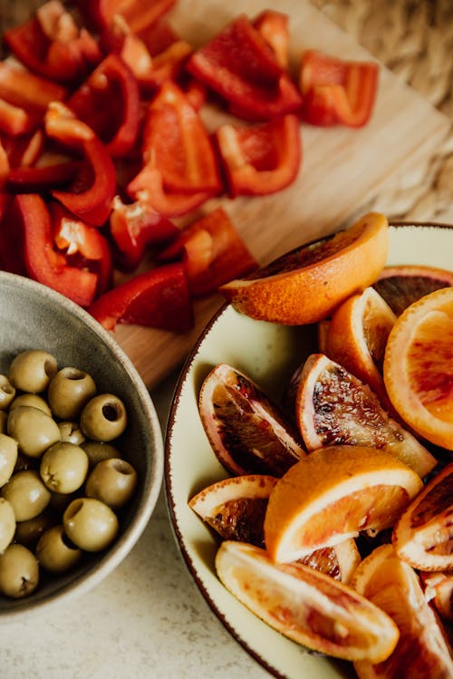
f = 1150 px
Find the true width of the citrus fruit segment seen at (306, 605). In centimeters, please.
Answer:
approx. 2.5 cm
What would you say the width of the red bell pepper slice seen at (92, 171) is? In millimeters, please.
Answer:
approx. 29 mm
